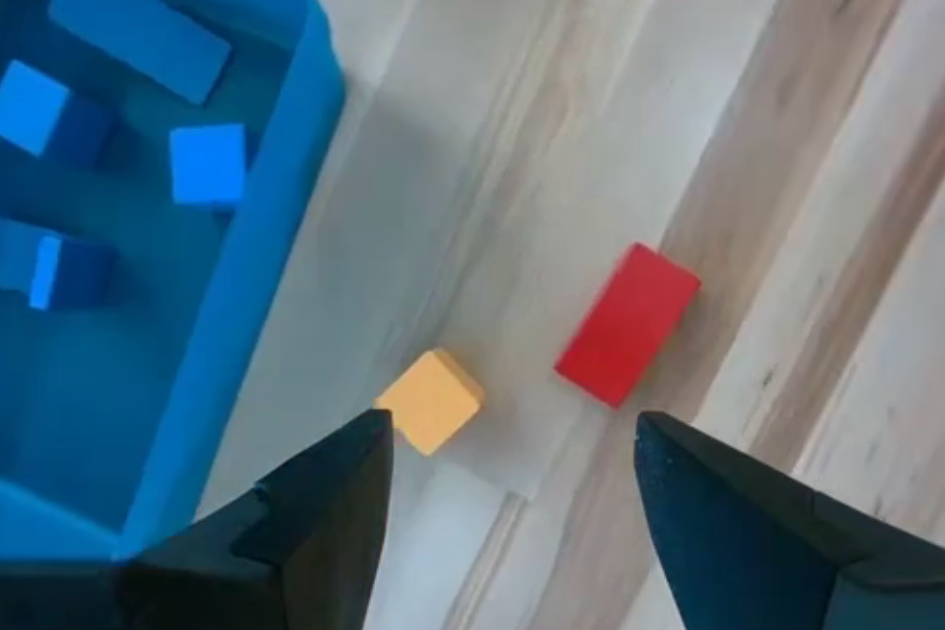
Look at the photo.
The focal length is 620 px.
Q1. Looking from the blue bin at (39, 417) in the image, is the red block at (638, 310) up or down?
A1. up

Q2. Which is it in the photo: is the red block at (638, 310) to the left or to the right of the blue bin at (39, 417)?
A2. right

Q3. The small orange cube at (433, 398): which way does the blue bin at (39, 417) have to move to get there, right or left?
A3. right

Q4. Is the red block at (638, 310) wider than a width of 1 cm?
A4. Yep

